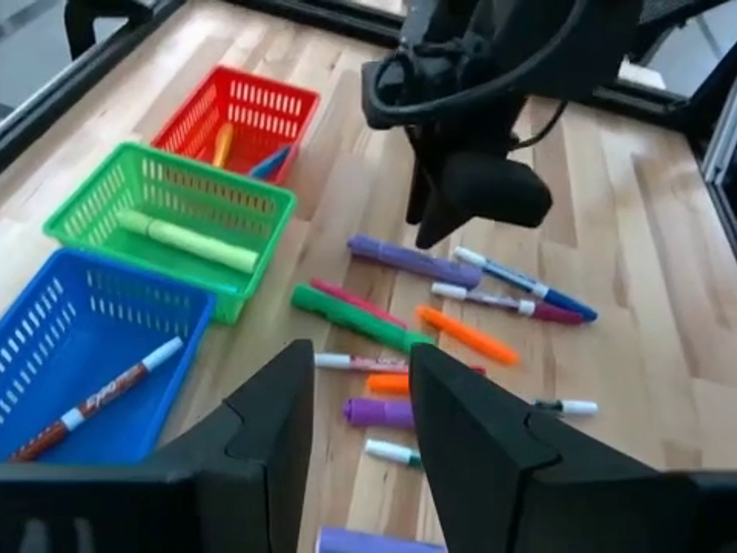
> Would turning the camera left reduce the error in centring the green basket at (x=177, y=189)?
yes
> To set a sponge in the opposite half of the image from the part of the green basket at (x=177, y=189), should the robot put it in the right or left half?
right
